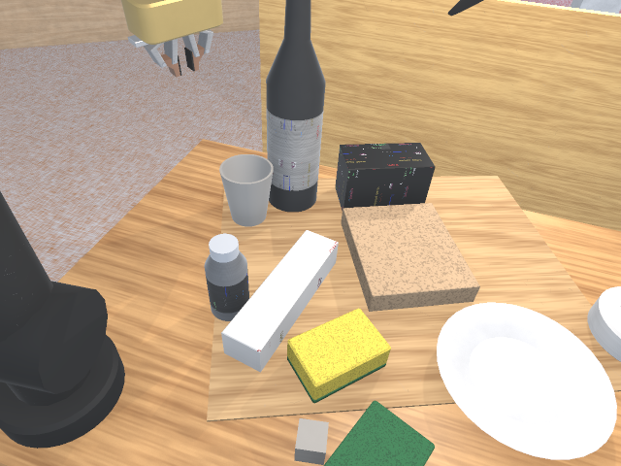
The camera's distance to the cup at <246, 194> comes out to 0.575 m.
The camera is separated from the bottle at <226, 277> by 0.453 m.
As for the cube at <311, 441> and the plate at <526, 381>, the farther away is the plate.
